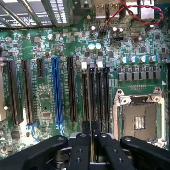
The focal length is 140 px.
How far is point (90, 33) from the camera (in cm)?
19.4
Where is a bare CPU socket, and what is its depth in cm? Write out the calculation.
Location: (139, 118)
Edges: (123, 121), (155, 121)
Size in the image = 155 - 123 = 32 px
Physical size ~ 4.8 cm
Distance = focal length * physical size / size in the image = 140 * 4.8 / 32 = 21.0 cm
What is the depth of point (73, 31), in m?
0.194
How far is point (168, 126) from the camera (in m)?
0.207
